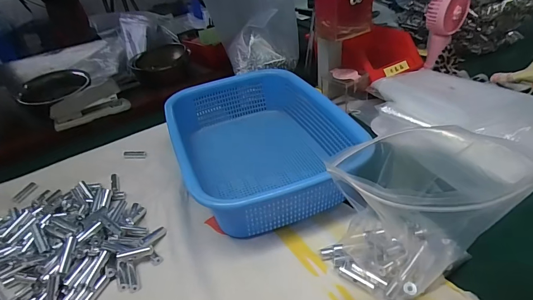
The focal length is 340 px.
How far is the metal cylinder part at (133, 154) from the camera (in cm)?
51.7
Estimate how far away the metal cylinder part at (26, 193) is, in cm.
47.2
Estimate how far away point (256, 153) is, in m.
0.42
